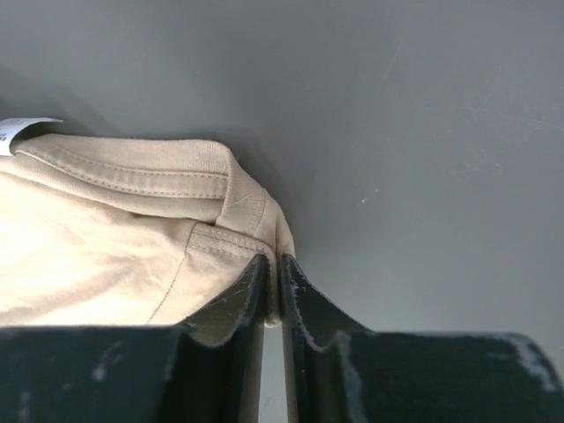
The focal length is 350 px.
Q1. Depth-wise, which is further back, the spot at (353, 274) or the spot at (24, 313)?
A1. spot at (24, 313)

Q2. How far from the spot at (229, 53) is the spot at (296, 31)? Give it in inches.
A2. 1.0

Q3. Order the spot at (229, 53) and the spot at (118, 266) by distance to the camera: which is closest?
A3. spot at (229, 53)

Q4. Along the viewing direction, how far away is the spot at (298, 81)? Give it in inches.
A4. 5.1

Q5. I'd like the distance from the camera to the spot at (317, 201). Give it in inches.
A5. 5.7

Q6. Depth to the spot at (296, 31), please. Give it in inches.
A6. 4.8

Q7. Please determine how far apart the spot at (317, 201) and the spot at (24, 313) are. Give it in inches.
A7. 7.2

